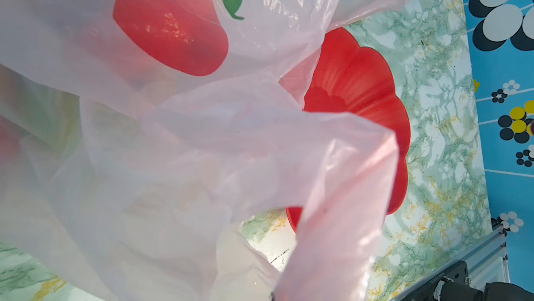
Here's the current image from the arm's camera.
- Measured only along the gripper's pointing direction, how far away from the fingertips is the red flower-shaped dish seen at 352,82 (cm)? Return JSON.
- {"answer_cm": 31.6}
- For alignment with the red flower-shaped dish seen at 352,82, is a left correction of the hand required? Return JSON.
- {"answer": false}
